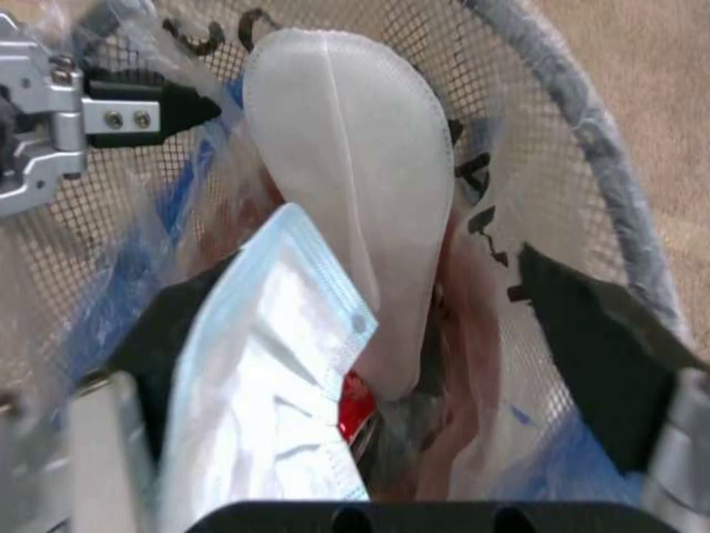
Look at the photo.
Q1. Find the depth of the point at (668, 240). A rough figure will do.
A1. around 21 inches

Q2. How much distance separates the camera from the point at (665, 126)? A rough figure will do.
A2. around 23 inches

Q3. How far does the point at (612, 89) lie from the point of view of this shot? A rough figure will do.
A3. around 24 inches

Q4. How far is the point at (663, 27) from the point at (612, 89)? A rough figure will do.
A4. around 6 inches

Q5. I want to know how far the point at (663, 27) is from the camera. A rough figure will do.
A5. around 25 inches

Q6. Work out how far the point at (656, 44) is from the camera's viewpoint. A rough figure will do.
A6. around 25 inches

